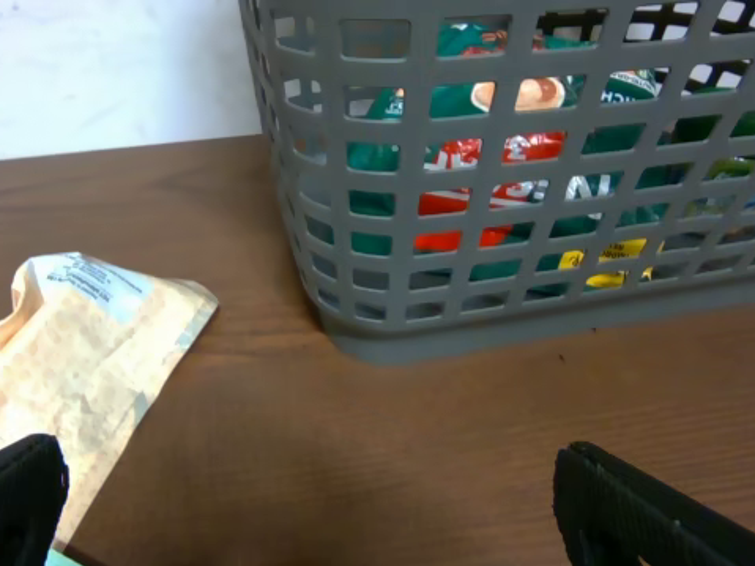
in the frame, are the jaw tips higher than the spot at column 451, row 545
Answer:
yep
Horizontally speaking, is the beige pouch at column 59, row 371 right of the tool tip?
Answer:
nope
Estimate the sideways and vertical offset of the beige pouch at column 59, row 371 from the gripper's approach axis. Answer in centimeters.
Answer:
left: 13.6 centimeters and down: 9.1 centimeters
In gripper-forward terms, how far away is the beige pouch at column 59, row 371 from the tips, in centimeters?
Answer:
15.7 centimeters
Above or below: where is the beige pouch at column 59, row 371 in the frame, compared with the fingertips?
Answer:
above
